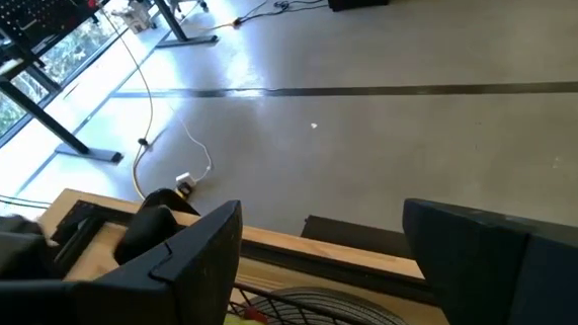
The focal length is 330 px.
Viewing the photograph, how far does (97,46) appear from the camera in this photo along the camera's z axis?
133.01 inches

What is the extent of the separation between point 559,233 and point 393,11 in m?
2.62

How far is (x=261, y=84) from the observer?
2.29 metres

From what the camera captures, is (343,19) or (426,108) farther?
(343,19)

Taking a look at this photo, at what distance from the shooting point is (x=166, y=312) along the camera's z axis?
0.184 feet

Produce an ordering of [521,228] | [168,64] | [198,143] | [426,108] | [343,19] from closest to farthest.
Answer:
[521,228] < [426,108] < [198,143] < [343,19] < [168,64]

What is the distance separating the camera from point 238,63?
102.61 inches

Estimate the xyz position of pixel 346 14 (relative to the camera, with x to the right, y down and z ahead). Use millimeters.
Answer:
(450, -1153, 2525)

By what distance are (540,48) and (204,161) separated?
1.91m

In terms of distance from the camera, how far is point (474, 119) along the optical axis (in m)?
1.50

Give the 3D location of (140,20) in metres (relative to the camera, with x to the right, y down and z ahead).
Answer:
(-1.664, -1.588, 3.649)

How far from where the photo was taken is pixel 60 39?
1876mm

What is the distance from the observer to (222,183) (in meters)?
1.79

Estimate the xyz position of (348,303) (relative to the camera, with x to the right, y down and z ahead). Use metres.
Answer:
(0.067, 0.157, 0.368)

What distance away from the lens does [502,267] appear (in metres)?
0.06

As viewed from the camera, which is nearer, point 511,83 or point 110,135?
point 511,83

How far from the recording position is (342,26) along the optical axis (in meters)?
2.44

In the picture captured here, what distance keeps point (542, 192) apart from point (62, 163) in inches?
114.99

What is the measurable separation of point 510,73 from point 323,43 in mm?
1230

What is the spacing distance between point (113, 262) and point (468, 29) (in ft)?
7.13

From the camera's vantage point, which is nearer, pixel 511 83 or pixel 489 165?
pixel 489 165

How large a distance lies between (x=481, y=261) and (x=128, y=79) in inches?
136.22

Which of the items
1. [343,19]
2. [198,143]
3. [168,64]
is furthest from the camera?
[168,64]
